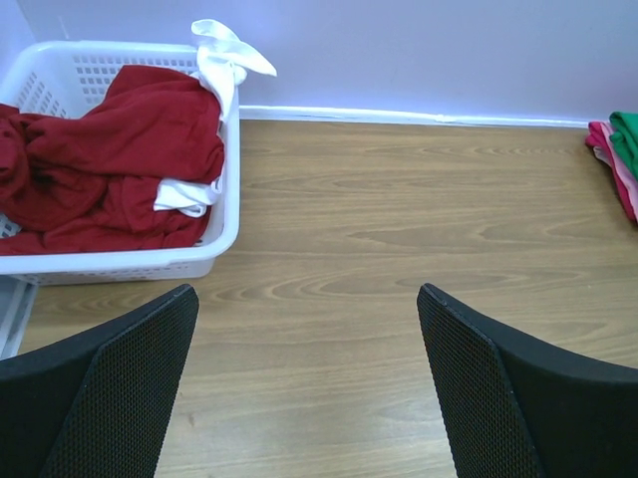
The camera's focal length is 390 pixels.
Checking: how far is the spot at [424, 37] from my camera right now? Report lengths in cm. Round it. 58 cm
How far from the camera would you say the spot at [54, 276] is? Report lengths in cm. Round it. 40 cm
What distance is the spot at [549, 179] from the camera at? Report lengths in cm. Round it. 63 cm
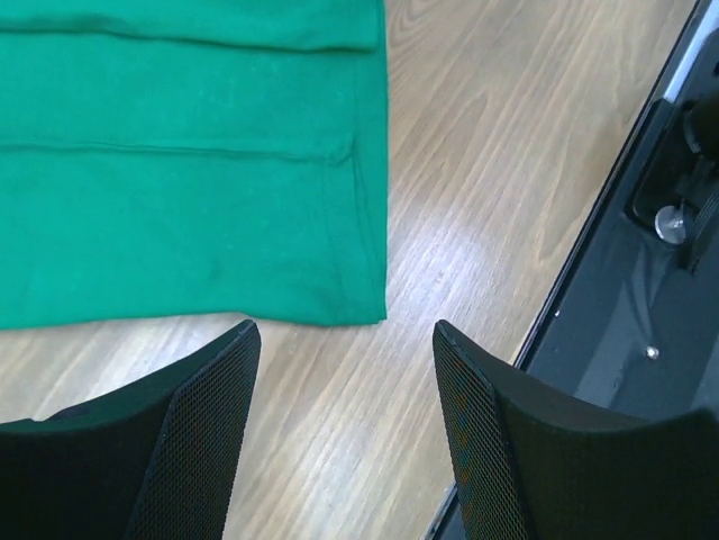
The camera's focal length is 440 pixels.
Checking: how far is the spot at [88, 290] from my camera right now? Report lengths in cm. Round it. 25 cm
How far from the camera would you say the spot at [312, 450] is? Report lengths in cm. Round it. 27 cm
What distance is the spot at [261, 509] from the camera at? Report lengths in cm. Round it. 26 cm
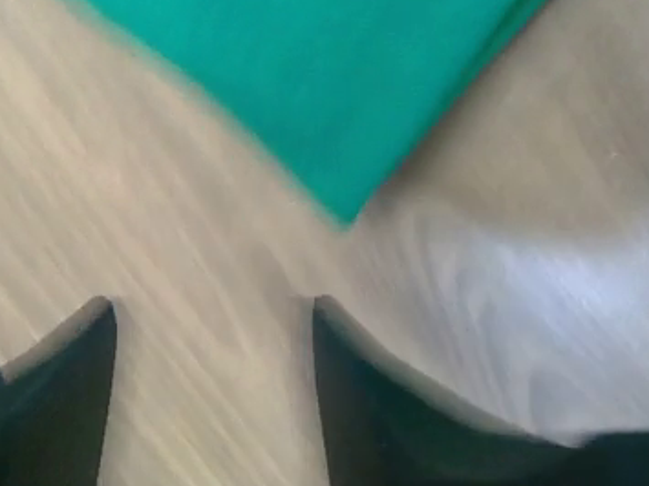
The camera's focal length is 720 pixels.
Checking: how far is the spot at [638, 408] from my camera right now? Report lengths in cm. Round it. 17 cm
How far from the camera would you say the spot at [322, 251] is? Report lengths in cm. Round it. 19 cm
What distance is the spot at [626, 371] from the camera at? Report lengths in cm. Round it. 17 cm
